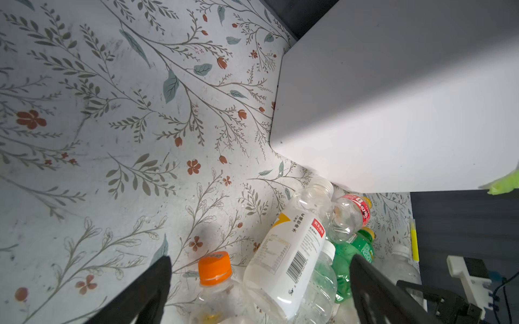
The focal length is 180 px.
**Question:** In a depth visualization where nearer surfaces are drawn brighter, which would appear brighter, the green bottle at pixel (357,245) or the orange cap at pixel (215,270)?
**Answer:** The orange cap

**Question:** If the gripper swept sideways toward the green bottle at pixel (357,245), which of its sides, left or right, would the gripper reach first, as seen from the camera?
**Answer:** Left

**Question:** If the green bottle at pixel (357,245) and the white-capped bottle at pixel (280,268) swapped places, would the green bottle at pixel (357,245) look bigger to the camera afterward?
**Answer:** Yes

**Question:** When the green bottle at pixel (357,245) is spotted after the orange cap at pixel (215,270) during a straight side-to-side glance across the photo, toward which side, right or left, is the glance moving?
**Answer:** Right

